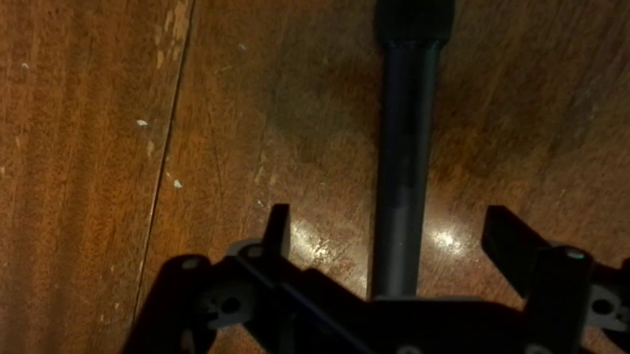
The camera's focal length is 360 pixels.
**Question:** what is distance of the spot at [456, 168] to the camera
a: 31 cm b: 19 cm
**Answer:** b: 19 cm

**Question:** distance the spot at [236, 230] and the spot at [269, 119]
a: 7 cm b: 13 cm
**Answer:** a: 7 cm

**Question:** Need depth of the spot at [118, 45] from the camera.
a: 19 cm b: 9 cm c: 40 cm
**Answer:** a: 19 cm

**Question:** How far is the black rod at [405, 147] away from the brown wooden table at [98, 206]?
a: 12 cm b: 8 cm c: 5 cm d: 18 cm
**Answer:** d: 18 cm

